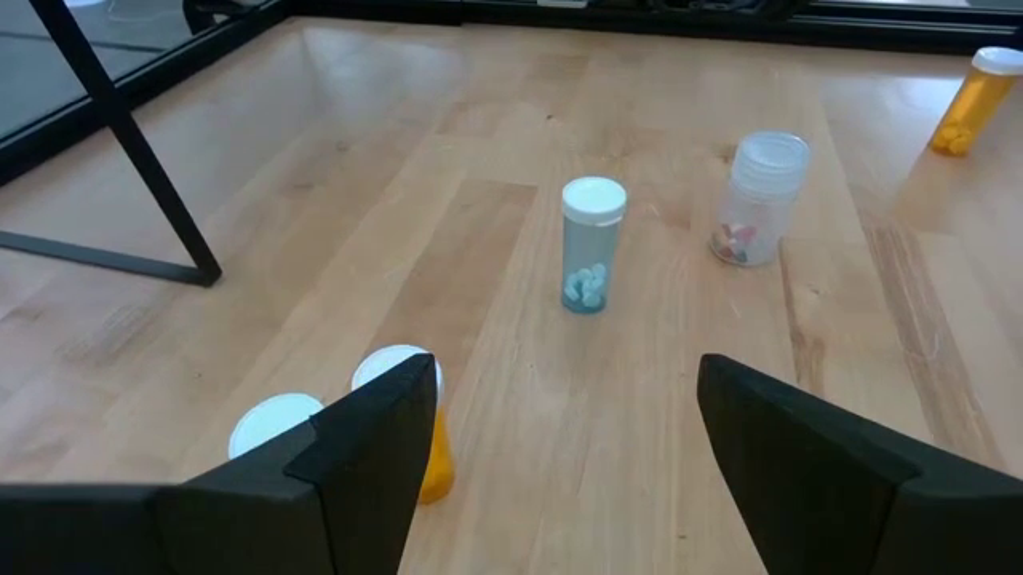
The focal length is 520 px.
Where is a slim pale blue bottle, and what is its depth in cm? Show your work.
Location: (595, 198)
Edges: (565, 244), (616, 245)
Span in pixels = sqrt((616 - 565)**2 + (245 - 244)**2) = 51 px
True span ~ 2.2 cm
Distance = focal length * true span / span in pixels = 520 * 2.2 / 51 = 22.4 cm
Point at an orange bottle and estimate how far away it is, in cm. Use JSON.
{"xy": [435, 492], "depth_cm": 18.2}
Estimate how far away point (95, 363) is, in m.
0.23
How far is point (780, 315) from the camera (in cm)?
24.4
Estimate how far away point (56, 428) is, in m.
0.21
